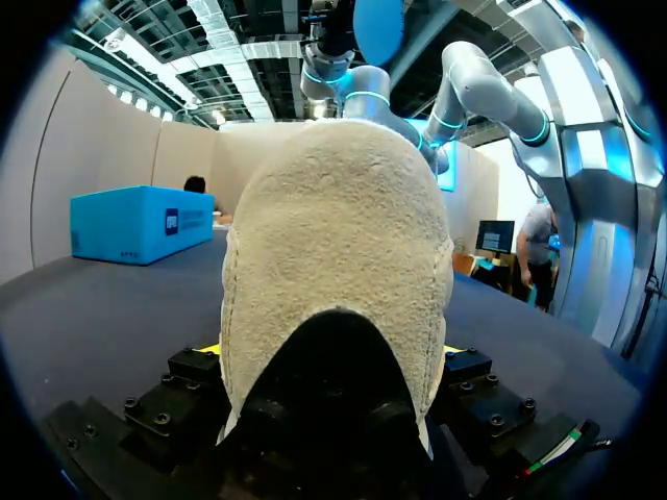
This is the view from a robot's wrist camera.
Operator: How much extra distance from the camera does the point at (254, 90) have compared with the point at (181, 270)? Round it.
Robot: Around 3.7 m.
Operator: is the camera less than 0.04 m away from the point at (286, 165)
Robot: No.
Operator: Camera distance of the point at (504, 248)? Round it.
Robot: Around 1.8 m.
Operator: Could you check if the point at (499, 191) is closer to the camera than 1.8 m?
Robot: No.
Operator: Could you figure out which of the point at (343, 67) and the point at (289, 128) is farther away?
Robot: The point at (289, 128).
